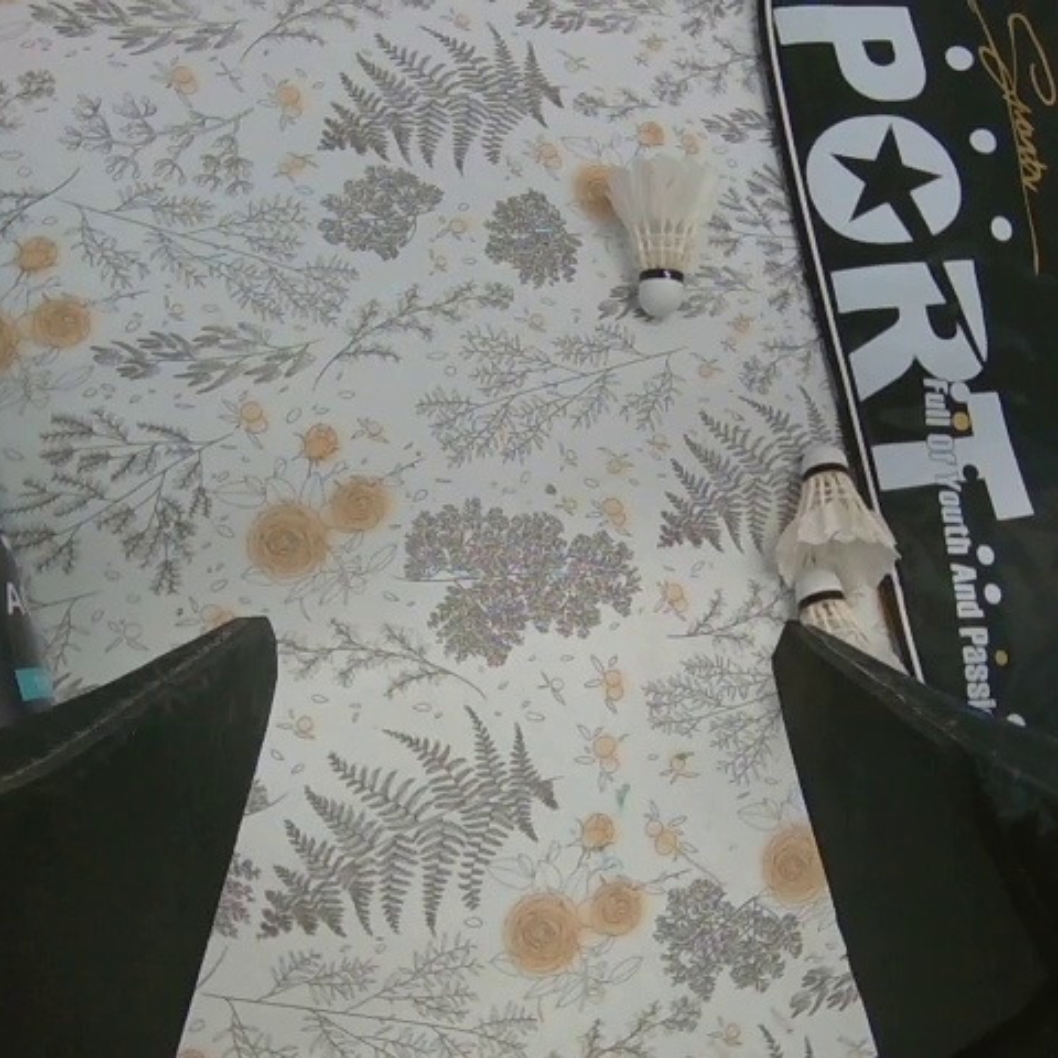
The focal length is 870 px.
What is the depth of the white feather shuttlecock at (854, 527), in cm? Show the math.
Actual size ≈ 5.2 cm
Edge pixels: (799, 511), (894, 540)
Apparent size = sqrt((894 - 799)^2 + (540 - 511)^2) = 99 px
Depth = focal length * actual size / apparent size = 870 * 5.2 / 99 = 45.7 cm
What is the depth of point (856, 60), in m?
0.575
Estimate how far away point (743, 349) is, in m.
0.536
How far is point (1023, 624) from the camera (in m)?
0.518
